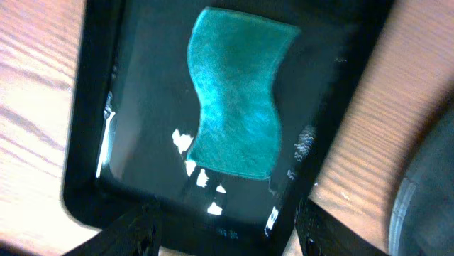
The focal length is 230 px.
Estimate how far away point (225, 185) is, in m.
0.216
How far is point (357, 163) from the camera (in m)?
0.209
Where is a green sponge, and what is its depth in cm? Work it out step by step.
Position in the image: (240, 41)
Endpoints: (221, 172), (247, 14)
Size in pixels = √((247 − 221)² + (172 − 14)²) = 160 px
Physical size ≈ 13.4 cm
Distance = focal length × physical size / size in pixels = 230 × 13.4 / 160 = 19.3 cm
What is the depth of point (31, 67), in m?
0.199
